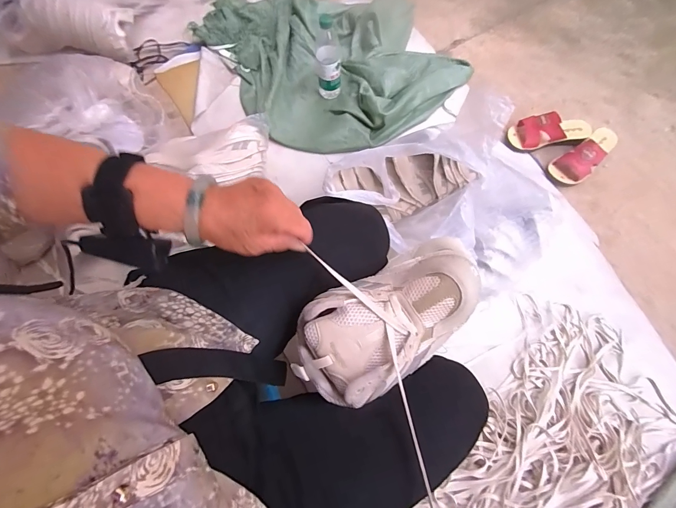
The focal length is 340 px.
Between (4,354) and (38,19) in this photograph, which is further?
(38,19)

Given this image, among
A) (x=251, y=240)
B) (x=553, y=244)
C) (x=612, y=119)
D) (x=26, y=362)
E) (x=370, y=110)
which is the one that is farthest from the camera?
(x=612, y=119)

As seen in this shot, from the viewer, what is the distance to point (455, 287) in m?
0.343

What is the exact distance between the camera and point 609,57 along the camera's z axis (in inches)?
42.51

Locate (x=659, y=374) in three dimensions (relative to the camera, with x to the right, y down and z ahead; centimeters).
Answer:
(73.0, 27.4, 77.8)

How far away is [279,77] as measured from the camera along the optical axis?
3.160ft

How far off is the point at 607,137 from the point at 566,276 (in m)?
0.433

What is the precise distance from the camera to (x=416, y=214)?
2.784 feet

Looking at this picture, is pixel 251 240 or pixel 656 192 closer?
pixel 251 240

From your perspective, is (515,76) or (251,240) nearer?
(251,240)

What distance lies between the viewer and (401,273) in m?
0.400

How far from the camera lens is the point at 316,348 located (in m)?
0.354

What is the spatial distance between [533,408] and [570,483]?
5.44 inches

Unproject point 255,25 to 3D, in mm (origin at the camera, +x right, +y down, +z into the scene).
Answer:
(-244, -677, 1015)

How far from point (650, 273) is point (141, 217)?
1110mm

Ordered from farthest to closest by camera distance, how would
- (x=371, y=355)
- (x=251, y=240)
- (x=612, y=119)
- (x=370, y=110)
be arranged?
1. (x=612, y=119)
2. (x=370, y=110)
3. (x=371, y=355)
4. (x=251, y=240)

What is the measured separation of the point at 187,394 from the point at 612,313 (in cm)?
93.8

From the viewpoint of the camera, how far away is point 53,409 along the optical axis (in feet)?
0.556

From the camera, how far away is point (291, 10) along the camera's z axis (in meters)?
1.031

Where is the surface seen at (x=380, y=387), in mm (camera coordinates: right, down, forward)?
(44, 139, 357)

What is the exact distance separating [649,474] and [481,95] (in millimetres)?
830

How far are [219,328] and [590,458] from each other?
2.573 feet

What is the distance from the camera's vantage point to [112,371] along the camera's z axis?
0.212 meters
